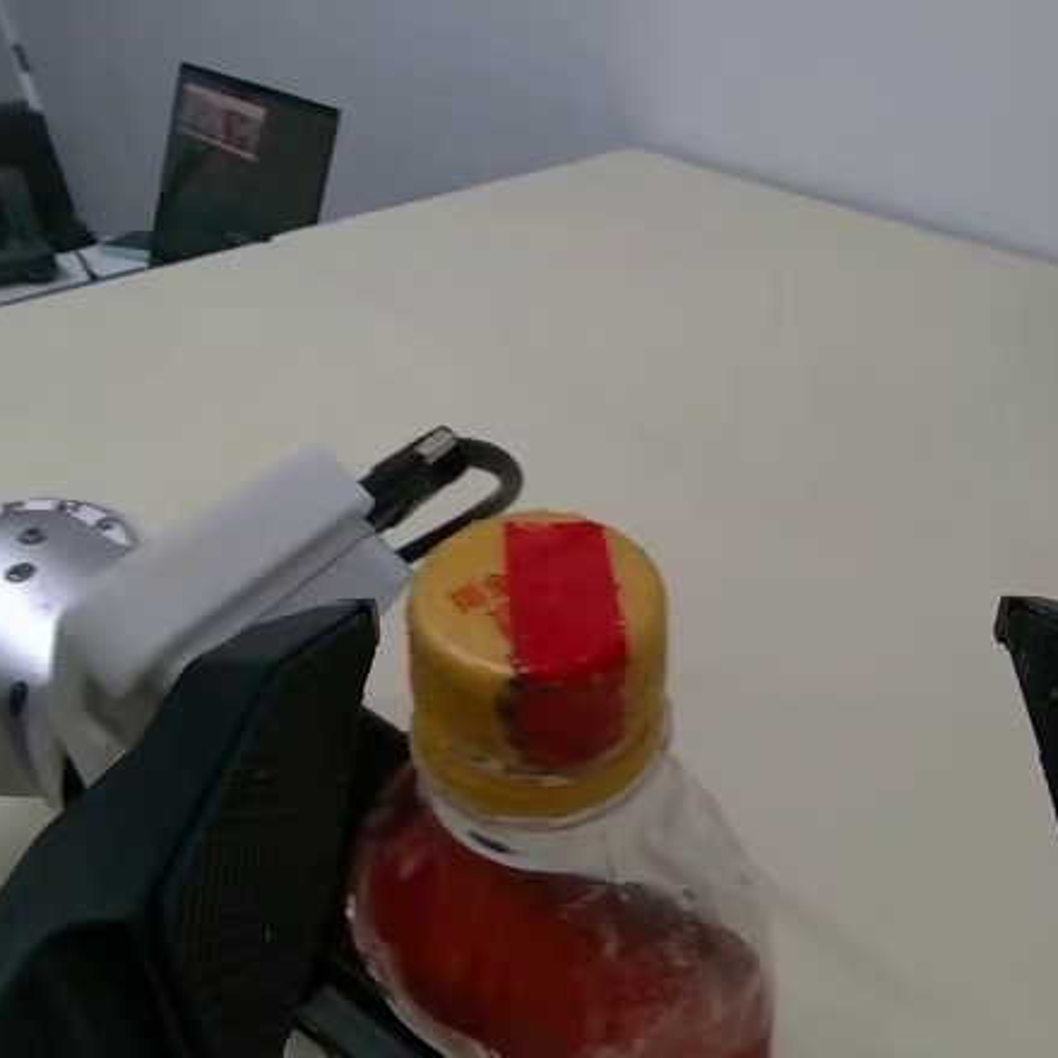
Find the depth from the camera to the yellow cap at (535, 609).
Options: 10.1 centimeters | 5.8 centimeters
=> 10.1 centimeters
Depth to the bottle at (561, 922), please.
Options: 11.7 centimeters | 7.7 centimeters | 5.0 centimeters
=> 11.7 centimeters
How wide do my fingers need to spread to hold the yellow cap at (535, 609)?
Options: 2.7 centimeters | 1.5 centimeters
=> 2.7 centimeters
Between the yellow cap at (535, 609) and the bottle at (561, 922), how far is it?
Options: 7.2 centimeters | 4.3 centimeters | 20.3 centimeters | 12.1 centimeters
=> 4.3 centimeters
